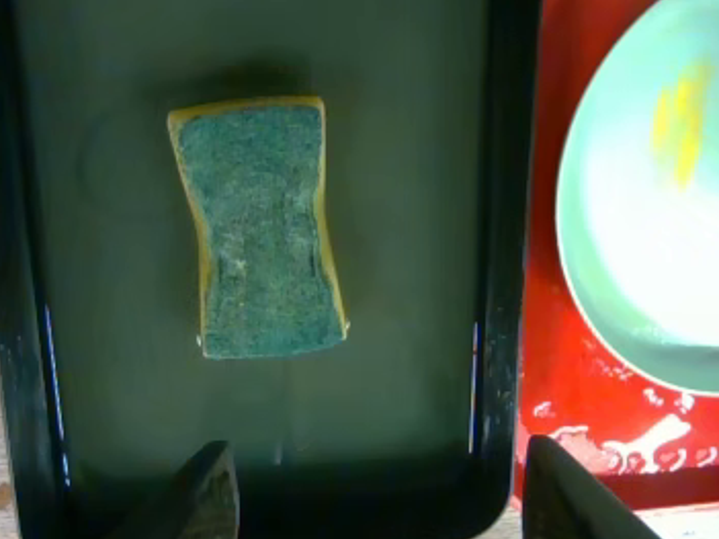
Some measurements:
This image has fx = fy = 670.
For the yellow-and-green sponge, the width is 5 cm.
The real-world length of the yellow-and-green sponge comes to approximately 9 cm.
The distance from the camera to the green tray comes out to 25 cm.
